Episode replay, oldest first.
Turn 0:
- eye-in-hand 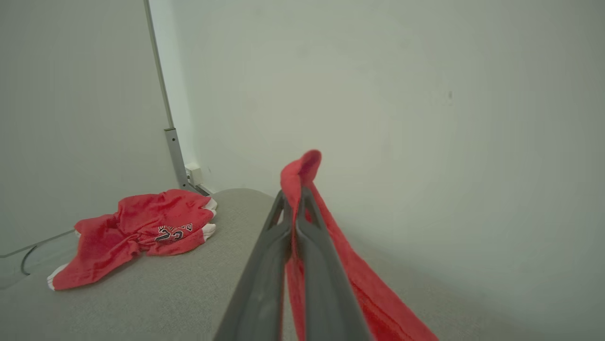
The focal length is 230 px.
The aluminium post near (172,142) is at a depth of 0.951 m.
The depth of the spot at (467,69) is 0.332 m.
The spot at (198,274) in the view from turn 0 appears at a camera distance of 0.329 m.
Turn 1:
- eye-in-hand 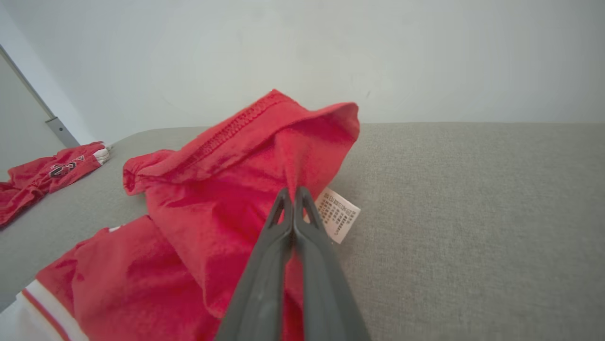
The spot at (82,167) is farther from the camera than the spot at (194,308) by 0.231 m.
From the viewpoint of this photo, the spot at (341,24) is 0.423 m away.
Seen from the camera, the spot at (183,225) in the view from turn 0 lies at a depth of 0.399 m.
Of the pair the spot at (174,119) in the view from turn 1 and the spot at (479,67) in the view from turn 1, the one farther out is the spot at (174,119) in the view from turn 1.
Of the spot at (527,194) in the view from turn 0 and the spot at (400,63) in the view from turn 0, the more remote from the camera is the spot at (400,63) in the view from turn 0.
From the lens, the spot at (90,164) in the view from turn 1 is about 0.394 m away.
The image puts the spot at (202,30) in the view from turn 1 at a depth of 0.516 m.
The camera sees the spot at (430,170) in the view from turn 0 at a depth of 0.412 m.
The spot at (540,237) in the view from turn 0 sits 0.333 m from the camera.
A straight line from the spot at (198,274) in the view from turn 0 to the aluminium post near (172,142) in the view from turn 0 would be 0.803 m long.
